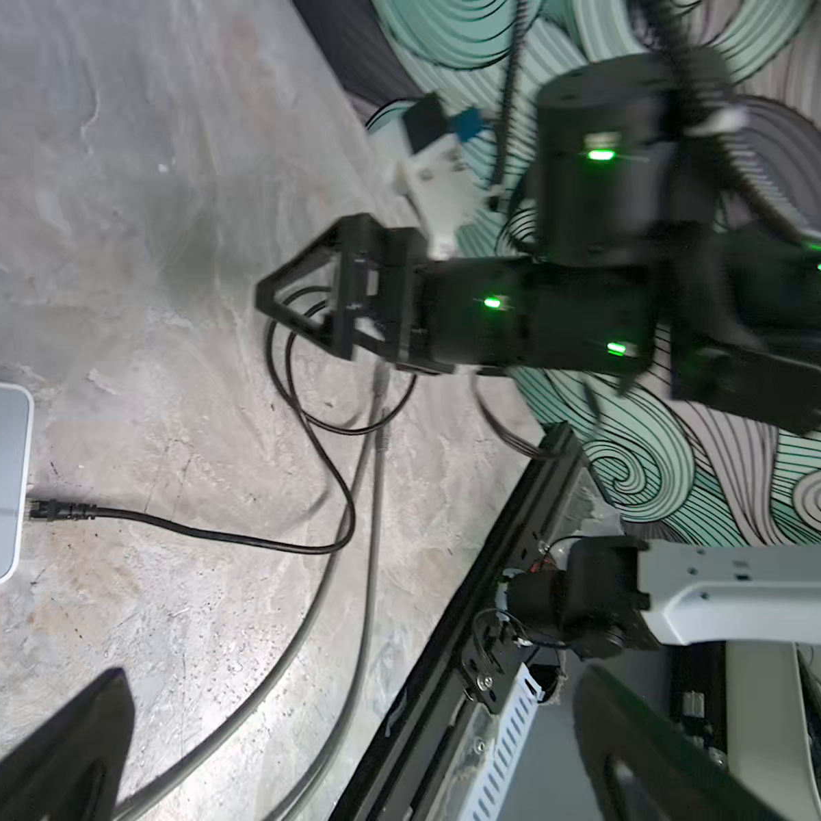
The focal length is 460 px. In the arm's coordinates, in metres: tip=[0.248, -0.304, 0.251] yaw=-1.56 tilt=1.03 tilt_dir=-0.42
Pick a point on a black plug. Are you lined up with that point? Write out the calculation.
Black plug: at (46, 508)
Spot straight below the gripper: (115, 661)
Offset right in the picture ≈ -0.054 m
Offset up in the picture ≈ 0.078 m
Picture right, in the arm's axes = (cos(yaw), sin(yaw)) = (cos(-1.56), sin(-1.56)) = (0.011, -1.000)
Picture up, in the arm's axes = (-sin(yaw), cos(yaw)) = (1.000, 0.011)
Move = offset right · picture right + offset up · picture up = -0.054 · (0.011, -1.000) + 0.078 · (1.000, 0.011) = (0.077, 0.055) m
New position = tip + move = (0.248, -0.304) + (0.077, 0.055) = (0.325, -0.249) m
Distance to move = √(0.077² + 0.055²) = 0.095 m
Lined up (within 0.02 m)? 0.095 ≥ 0.02, so no
